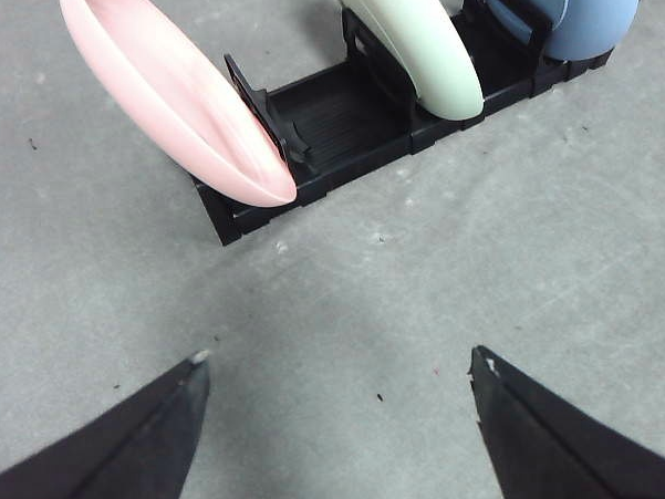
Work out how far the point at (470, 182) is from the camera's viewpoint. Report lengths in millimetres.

I'd say 420 mm.

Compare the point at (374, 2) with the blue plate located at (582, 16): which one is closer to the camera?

Should be the point at (374, 2).

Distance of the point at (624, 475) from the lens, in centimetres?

7.1 cm, roughly.

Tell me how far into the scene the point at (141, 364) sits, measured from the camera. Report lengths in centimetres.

35.6 cm, roughly.

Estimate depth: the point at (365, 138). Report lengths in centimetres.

About 43.6 cm.

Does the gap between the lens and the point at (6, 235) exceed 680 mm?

no

